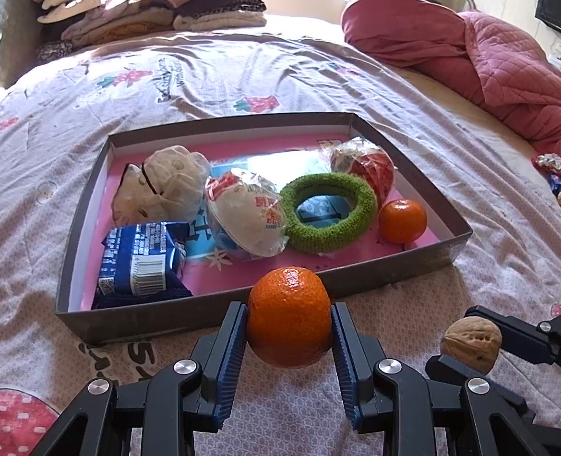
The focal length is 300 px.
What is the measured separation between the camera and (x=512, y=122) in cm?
52.9

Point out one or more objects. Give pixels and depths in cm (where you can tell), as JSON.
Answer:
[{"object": "red quilt", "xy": [536, 97]}, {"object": "pink patterned sheet", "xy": [8, 337]}, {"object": "blue packet", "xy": [143, 263], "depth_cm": 16.7}, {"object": "green ring", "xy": [330, 212]}, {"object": "orange tangerine", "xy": [289, 316], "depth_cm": 10.0}, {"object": "grey box", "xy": [142, 326], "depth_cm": 15.4}]

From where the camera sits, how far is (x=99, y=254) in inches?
7.89

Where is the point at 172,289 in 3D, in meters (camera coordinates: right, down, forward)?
(-0.065, 0.036, 0.166)

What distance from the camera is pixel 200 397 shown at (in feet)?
0.23

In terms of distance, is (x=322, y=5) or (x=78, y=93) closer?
(x=78, y=93)

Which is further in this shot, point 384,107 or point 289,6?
point 289,6

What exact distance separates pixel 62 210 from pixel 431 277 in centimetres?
33.6

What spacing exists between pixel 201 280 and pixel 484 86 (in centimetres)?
71.1

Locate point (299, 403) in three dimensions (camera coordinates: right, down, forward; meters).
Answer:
(0.010, 0.095, 0.140)

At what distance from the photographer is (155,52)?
23.64 inches

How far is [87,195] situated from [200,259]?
0.397ft

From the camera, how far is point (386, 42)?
0.70m

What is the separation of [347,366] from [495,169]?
1.348 feet

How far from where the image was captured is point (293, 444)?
0.408ft

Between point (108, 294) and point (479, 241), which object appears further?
point (479, 241)

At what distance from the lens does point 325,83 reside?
0.50 m

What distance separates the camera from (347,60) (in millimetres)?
627
